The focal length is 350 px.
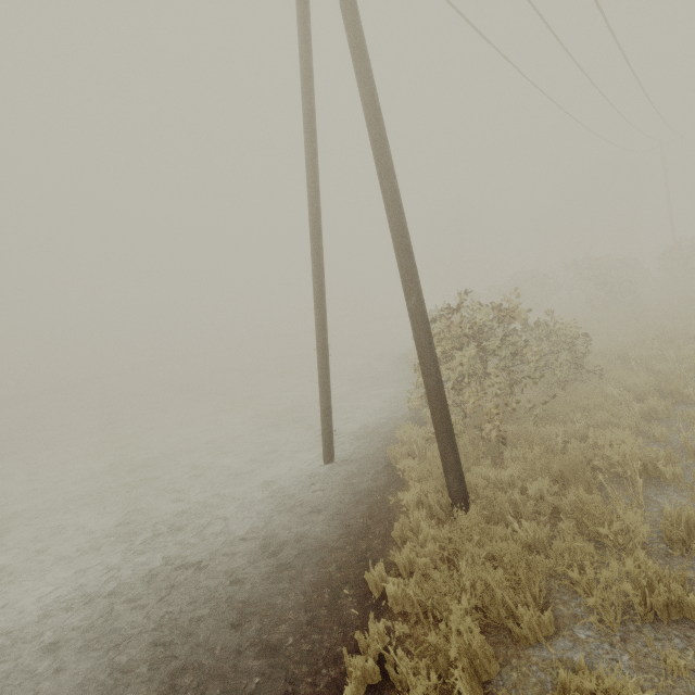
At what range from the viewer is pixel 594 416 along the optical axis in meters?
6.70

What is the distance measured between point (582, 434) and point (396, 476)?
3.70m

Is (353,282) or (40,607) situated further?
(353,282)

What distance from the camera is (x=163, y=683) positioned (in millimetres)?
3707

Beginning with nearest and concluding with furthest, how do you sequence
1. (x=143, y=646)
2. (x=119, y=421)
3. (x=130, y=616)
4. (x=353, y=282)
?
(x=143, y=646) < (x=130, y=616) < (x=119, y=421) < (x=353, y=282)

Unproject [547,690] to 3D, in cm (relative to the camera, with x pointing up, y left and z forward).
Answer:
(-274, -160, 278)

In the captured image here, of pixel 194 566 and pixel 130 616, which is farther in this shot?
pixel 194 566

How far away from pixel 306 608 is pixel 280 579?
28.8 inches

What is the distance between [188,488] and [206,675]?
18.7 ft

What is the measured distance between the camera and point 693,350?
31.1 feet

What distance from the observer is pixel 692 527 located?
12.3 feet

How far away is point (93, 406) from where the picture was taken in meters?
30.4

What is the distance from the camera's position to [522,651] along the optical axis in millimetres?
3152

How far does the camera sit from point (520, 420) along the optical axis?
301 inches

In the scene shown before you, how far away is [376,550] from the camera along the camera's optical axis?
16.4ft

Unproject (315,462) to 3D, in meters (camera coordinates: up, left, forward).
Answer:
(-2.84, 0.79, 8.60)

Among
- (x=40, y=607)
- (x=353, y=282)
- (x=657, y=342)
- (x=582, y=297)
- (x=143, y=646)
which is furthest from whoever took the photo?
(x=353, y=282)

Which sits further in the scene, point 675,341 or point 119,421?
point 119,421

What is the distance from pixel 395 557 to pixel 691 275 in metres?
29.1

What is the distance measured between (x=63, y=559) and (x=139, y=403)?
2309cm

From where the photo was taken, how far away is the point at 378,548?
5004 millimetres
